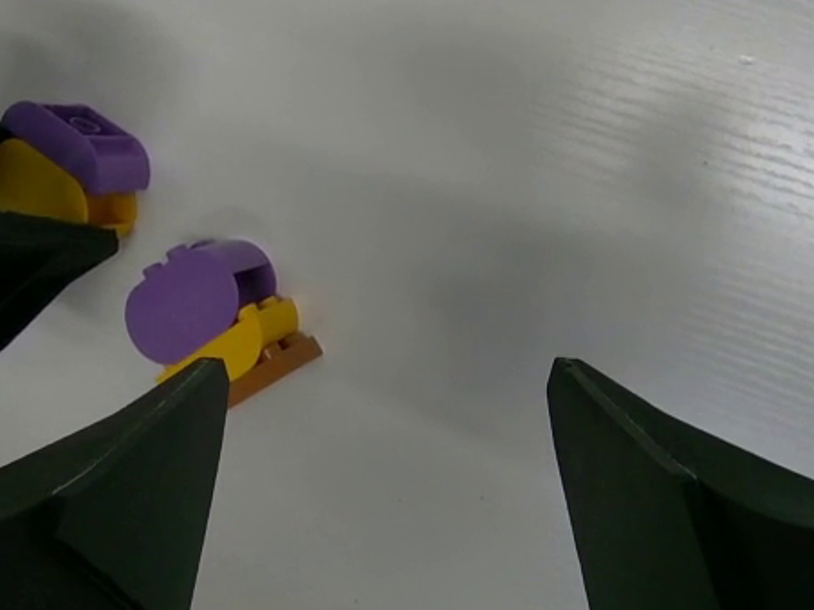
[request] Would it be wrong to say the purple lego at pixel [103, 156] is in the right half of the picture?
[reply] yes
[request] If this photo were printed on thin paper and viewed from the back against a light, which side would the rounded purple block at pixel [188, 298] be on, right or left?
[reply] right
